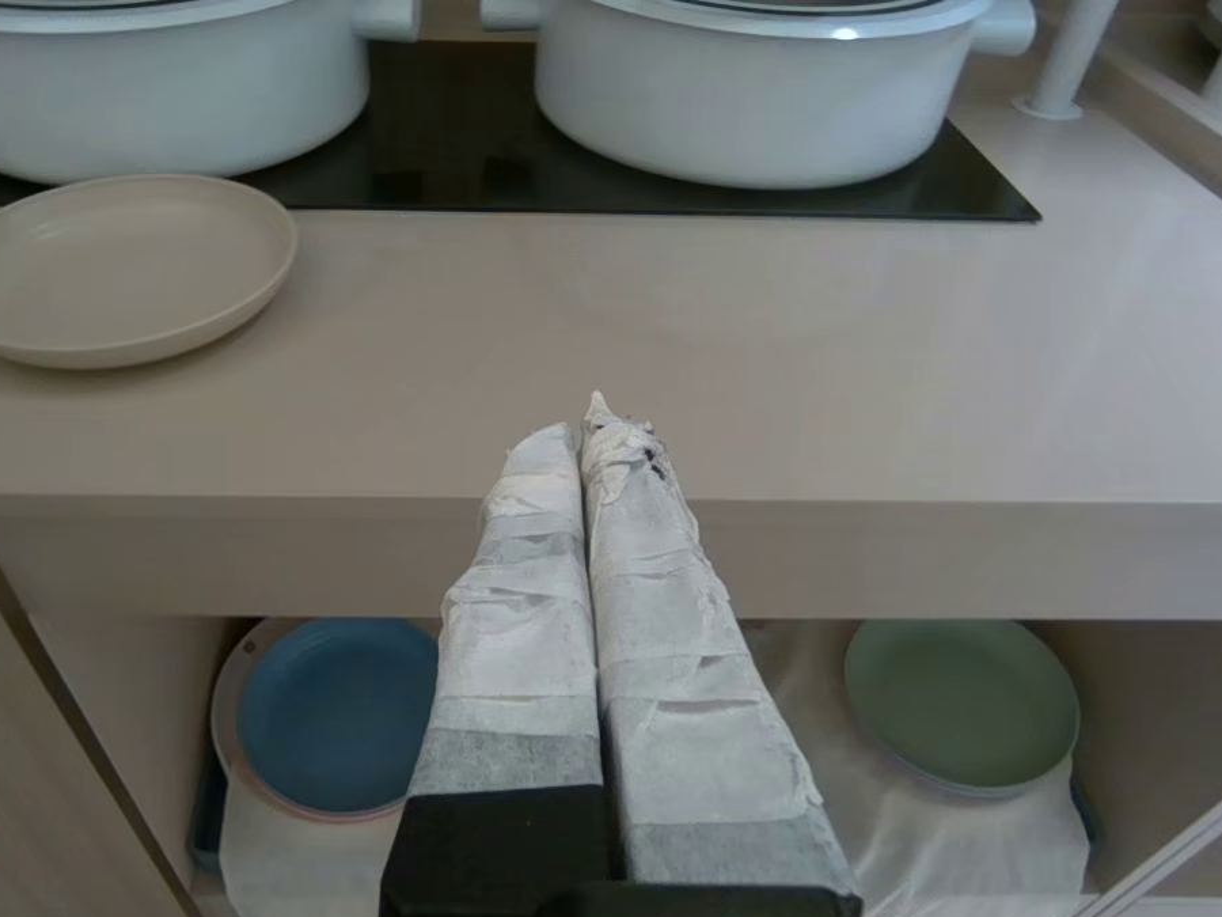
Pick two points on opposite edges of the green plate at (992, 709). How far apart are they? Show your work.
True size ≈ 19.0 cm
Endpoints: (849, 709), (1081, 709)
Size in pixels = 1081 - 849 = 232 px
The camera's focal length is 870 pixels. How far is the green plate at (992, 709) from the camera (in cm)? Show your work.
Depth = focal length × true size / size in pixels = 870 × 19.0 / 232 = 71.2 cm
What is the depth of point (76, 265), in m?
0.505
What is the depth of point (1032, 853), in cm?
71.5
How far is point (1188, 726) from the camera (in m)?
0.640
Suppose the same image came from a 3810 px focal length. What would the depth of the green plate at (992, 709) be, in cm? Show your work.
Depth = focal length × true size / size in pixels = 3810 × 19.0 / 232 = 312.0 cm
